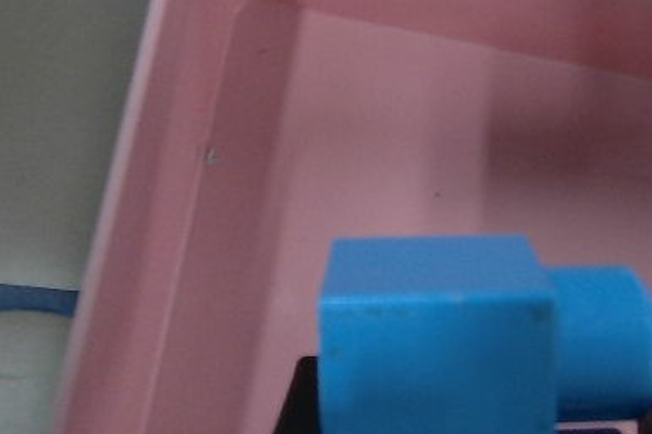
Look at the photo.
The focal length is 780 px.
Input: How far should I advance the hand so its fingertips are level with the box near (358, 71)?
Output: Something like 16.6 centimeters.
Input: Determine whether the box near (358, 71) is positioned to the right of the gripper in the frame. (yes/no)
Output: No
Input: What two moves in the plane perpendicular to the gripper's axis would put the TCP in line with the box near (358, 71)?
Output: Move the gripper 4.5 centimeters to the left and 5.4 centimeters up.
